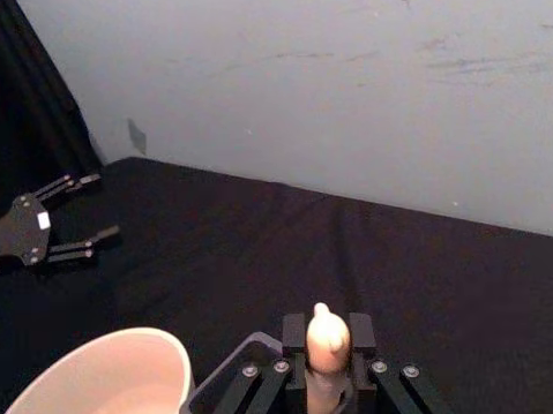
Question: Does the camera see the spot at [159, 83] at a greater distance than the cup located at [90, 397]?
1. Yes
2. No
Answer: 1

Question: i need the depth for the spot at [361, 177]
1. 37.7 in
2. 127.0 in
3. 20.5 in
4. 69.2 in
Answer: 3

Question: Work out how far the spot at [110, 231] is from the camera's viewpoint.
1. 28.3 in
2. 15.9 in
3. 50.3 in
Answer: 2

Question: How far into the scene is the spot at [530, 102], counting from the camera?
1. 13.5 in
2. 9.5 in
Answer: 1

